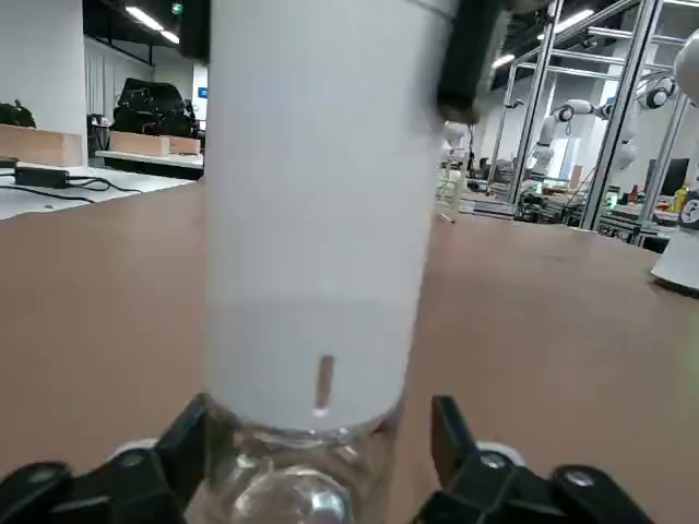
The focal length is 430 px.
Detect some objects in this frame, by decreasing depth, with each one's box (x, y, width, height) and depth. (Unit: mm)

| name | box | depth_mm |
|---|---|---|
| wooden box | [110, 131, 59, 26] | 2107 |
| wooden box | [0, 124, 83, 43] | 1205 |
| black power adapter | [14, 167, 56, 22] | 843 |

